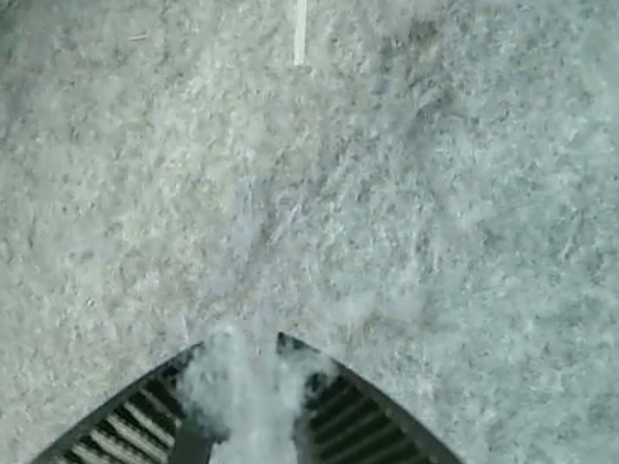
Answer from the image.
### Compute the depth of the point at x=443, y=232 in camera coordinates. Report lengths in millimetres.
It's about 211 mm away.

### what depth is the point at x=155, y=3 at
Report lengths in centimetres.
Depth: 24.1 cm.

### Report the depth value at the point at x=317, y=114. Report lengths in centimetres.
22.3 cm.

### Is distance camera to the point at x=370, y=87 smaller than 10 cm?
no

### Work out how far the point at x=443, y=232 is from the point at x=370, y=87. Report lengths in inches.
About 2.0 in, straight-line.

